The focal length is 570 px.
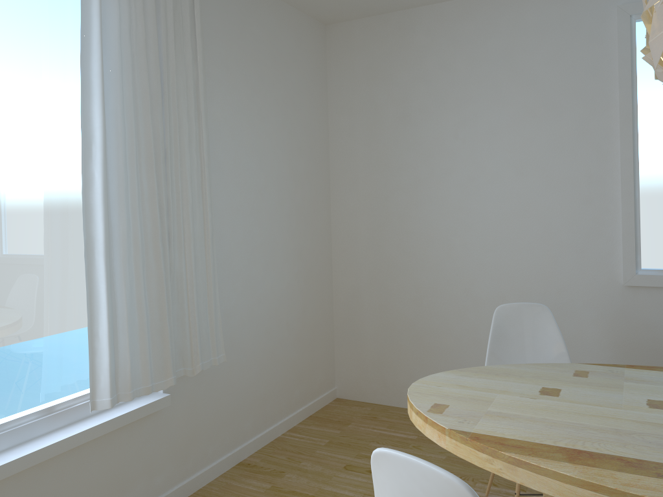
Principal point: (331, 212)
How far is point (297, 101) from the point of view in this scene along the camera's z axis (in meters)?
3.77

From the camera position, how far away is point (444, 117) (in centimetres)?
374

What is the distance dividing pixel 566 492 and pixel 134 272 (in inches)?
69.9

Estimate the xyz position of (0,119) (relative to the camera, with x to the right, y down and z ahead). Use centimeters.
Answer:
(-121, -34, 210)

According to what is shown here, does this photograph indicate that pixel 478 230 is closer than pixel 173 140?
No

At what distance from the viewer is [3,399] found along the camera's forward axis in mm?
2089

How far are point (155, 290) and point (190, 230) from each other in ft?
1.15

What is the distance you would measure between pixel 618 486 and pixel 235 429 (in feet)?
7.35

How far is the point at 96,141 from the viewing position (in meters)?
2.29

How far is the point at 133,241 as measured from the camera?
2399 millimetres

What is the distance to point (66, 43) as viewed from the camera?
2350 mm

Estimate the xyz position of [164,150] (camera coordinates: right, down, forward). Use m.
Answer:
(-0.76, -0.28, 2.60)

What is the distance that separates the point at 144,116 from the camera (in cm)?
248

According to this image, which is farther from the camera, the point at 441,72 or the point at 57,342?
the point at 441,72

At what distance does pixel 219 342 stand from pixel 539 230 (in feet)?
6.55

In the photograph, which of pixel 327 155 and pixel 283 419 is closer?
pixel 283 419

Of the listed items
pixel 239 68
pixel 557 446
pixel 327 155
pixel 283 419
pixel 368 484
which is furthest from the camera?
pixel 327 155

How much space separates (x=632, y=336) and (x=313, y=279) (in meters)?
1.96

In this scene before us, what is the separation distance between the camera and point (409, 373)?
3896 millimetres

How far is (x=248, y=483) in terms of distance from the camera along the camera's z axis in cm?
290

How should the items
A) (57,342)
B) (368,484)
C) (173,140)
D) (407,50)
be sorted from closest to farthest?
(57,342), (173,140), (368,484), (407,50)

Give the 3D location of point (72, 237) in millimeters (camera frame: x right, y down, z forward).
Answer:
(-1065, 105, 2359)

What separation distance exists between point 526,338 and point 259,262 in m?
1.52
